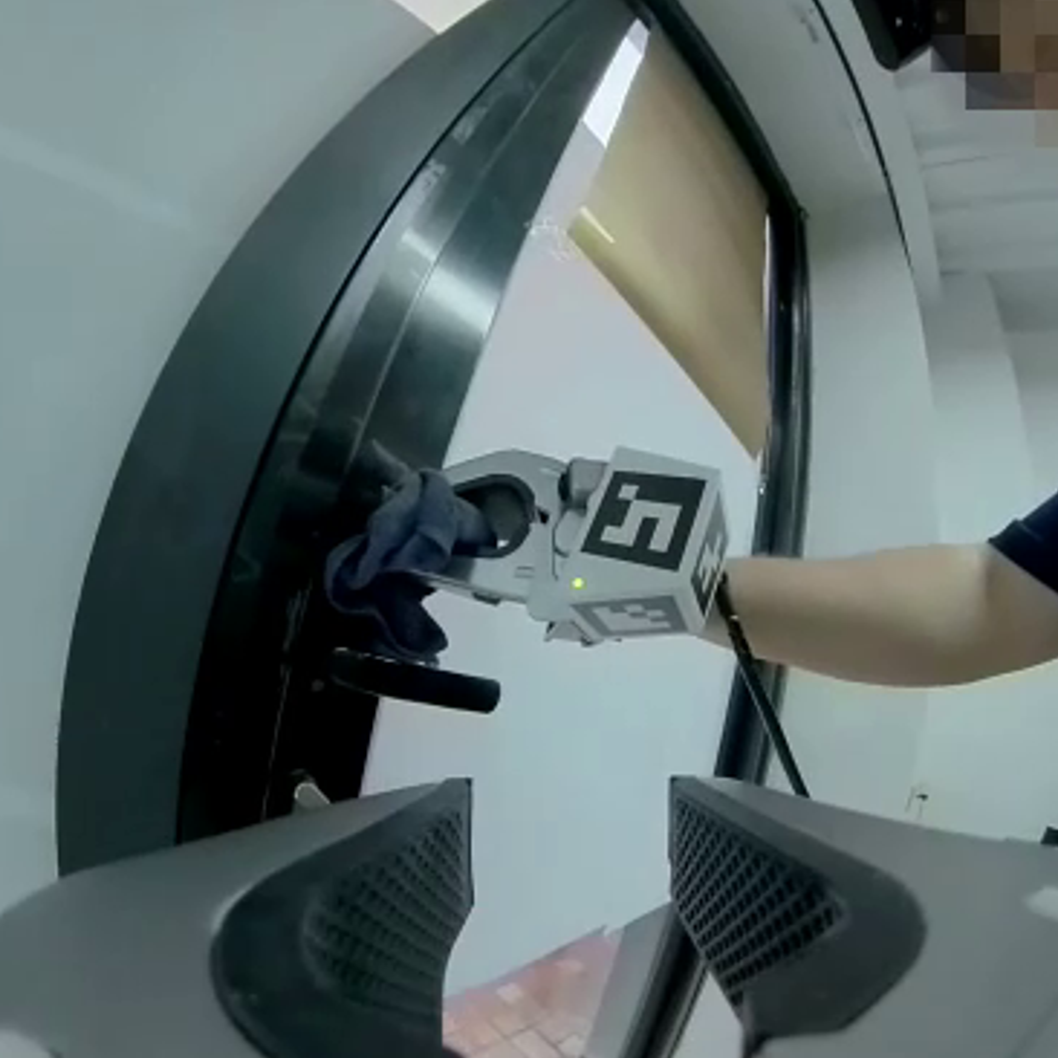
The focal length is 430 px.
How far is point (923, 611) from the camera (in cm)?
23.0
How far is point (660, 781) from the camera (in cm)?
60.2
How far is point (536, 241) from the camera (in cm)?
38.3
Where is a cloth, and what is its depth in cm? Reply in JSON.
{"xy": [420, 524], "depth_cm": 22.5}
